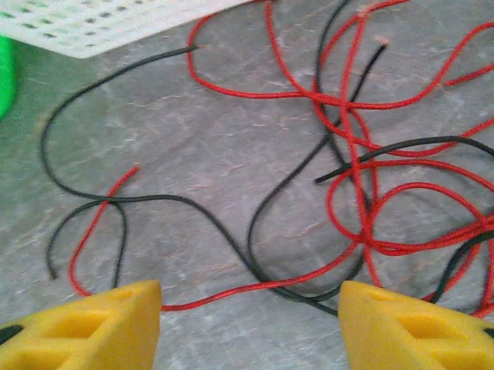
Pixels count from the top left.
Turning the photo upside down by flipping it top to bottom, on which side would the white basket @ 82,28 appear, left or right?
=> left
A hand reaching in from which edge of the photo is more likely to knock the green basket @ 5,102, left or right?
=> left
